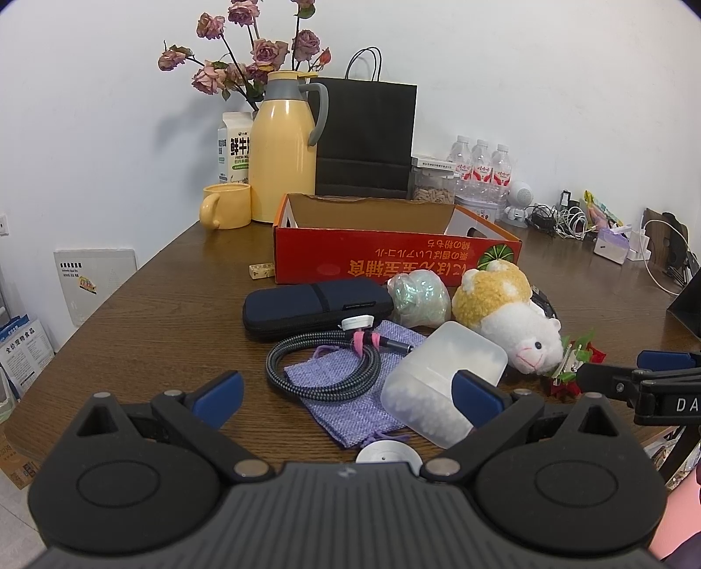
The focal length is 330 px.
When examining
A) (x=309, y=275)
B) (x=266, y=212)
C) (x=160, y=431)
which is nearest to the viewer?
(x=160, y=431)

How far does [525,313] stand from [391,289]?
0.138 metres

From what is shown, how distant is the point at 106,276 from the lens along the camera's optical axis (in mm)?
920

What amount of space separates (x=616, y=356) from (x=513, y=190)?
670mm

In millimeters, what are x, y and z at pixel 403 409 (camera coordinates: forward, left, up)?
(199, -36, -76)

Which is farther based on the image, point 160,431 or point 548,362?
point 548,362

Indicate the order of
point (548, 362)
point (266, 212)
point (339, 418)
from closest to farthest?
point (339, 418)
point (548, 362)
point (266, 212)

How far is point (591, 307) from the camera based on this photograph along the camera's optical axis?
0.403m

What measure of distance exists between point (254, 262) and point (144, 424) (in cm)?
38.8

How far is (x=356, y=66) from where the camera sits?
71.1 centimetres

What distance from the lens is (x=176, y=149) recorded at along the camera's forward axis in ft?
2.549

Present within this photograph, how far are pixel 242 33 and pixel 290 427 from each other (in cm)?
93.4

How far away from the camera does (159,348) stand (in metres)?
0.261

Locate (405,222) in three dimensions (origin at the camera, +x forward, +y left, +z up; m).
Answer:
(0.606, -0.110, 0.133)

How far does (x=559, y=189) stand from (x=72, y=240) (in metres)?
1.692

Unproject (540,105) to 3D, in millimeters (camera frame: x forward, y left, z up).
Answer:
(751, -589, 570)

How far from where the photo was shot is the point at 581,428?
0.227 ft

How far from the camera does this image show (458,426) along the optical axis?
0.589 ft

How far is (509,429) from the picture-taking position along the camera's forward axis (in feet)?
0.239

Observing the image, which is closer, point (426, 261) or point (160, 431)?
point (160, 431)

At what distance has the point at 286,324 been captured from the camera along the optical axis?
10.94 inches

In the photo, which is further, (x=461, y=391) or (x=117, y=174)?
(x=117, y=174)

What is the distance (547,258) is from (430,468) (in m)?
0.686
